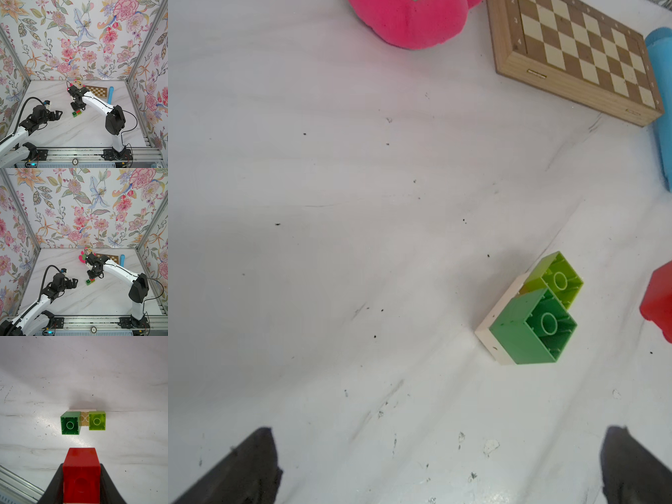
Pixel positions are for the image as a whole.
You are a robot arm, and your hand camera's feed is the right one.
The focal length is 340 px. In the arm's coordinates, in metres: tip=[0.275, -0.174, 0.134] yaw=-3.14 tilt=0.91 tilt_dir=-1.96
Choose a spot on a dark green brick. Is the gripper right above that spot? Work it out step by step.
Dark green brick: at (532, 328)
Spot straight below the gripper: (350, 417)
Offset right in the picture ≈ 0.091 m
Offset up in the picture ≈ 0.046 m
Picture right, in the arm's axes = (cos(yaw), sin(yaw)) = (cos(-3.14), sin(-3.14)) = (-1.000, -0.002)
Picture up, in the arm's axes = (-sin(yaw), cos(yaw)) = (0.002, -1.000)
Move = offset right × picture right + offset up × picture up = 0.091 × (-1.000, -0.002) + 0.046 × (0.002, -1.000) = (-0.091, -0.046) m
Goal = tip + move = (0.275, -0.174) + (-0.091, -0.046) = (0.184, -0.220) m
Length of the move = √((-0.091)² + (-0.046)²) = 0.102 m
Lined up (within 0.02 m)? 0.102 ≥ 0.02, so no
